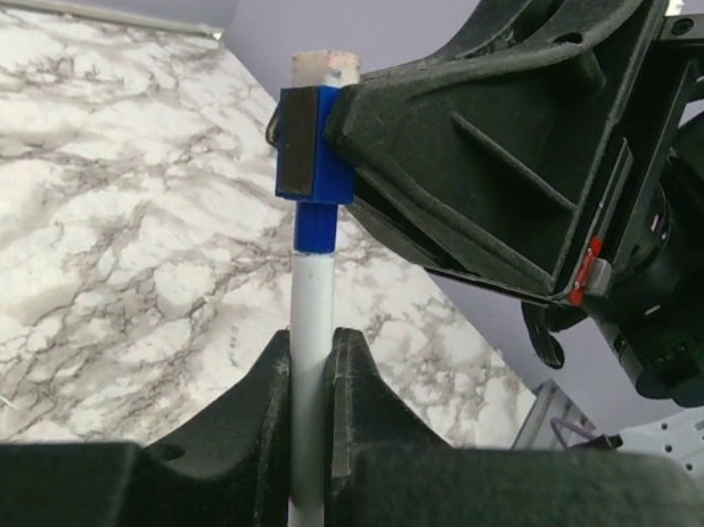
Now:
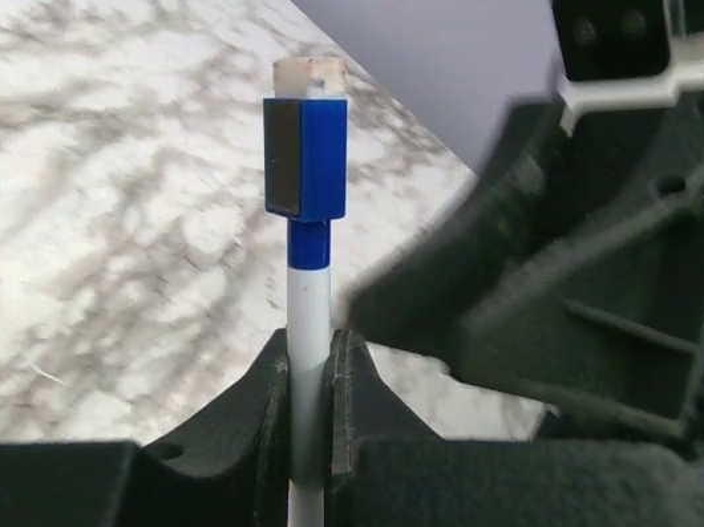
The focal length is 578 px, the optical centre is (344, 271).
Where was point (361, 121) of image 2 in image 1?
hidden
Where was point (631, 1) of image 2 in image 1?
moved
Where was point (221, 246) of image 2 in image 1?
[189, 300]
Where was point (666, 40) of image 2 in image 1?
moved
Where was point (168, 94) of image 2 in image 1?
[154, 157]
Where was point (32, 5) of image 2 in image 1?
[39, 59]
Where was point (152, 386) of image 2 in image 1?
[105, 424]
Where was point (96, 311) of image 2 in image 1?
[59, 341]
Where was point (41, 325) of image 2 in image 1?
[1, 347]
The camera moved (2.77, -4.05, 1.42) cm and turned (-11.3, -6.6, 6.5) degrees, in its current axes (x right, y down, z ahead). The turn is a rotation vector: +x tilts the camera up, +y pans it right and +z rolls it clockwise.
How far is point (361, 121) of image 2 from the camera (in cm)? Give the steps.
Same point in image 1: hidden, so can't triangulate
Depth ≈ 70.3 cm
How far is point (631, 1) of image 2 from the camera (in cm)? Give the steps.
Same point in image 1: it moved, so can't triangulate
Depth ≈ 19.2 cm
